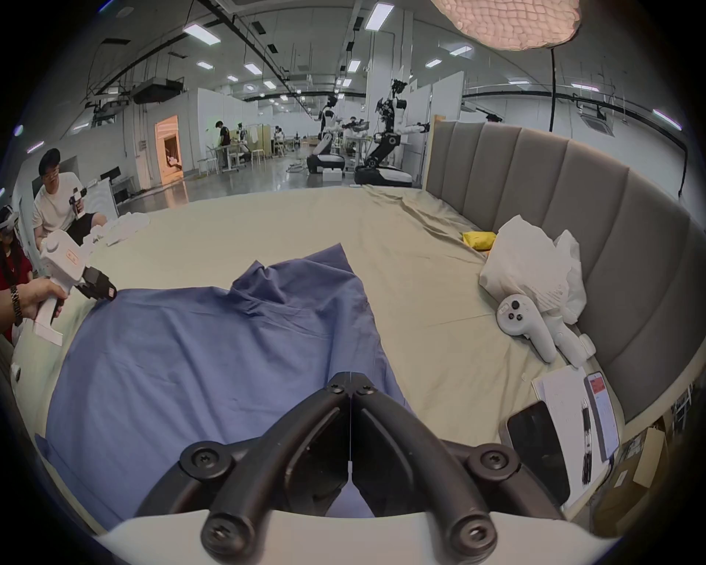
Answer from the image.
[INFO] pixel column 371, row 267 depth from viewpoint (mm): 379
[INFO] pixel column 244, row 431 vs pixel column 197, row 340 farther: pixel column 197, row 340
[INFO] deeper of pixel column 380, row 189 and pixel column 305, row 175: pixel column 305, row 175
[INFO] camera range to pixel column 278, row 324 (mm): 258
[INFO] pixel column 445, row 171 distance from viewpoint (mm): 702
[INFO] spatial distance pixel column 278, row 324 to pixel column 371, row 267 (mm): 196
